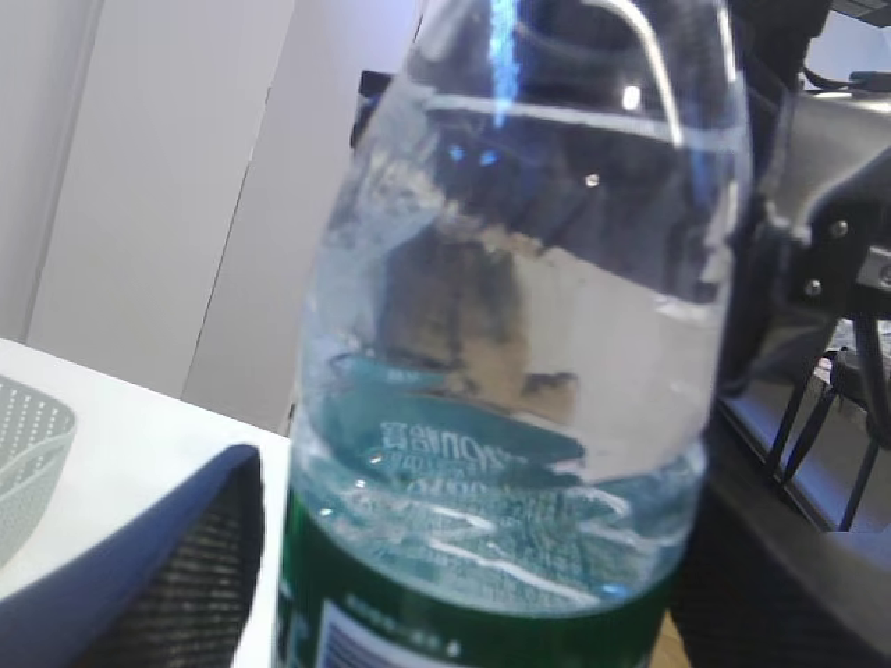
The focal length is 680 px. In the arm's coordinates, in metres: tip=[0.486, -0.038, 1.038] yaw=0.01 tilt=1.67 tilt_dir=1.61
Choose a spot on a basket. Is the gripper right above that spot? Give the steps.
Basket: at (38, 425)
Spot straight below the gripper: below the image
Error right in the image ≈ -0.215 m
Error up in the image ≈ 0.315 m
Image right, in the arm's axes = (cos(yaw), sin(yaw)) = (cos(0.01), sin(0.01)) = (1.000, 0.010)
Image up, in the arm's axes = (-sin(yaw), cos(yaw)) = (-0.010, 1.000)
Move = error right × image right + error up × image up = -0.215 × (1.000, 0.010) + 0.315 × (-0.010, 1.000) = (-0.218, 0.313) m
Goal = tip + move = (0.486, -0.038) + (-0.218, 0.313) = (0.268, 0.275) m
Length of the move = √((-0.218)² + 0.313²) = 0.381 m
Lined up (within 0.02 m)? 0.381 ≥ 0.02, so no
